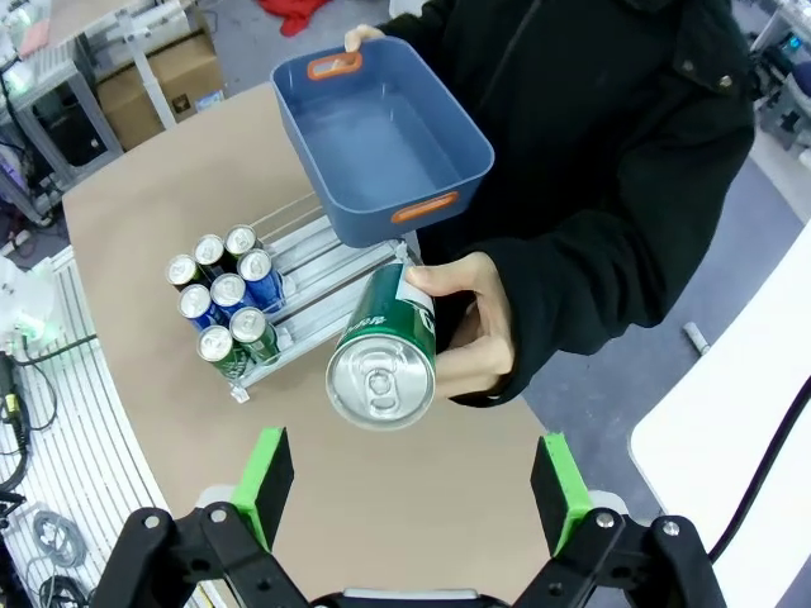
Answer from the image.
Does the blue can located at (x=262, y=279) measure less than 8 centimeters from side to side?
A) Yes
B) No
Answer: A
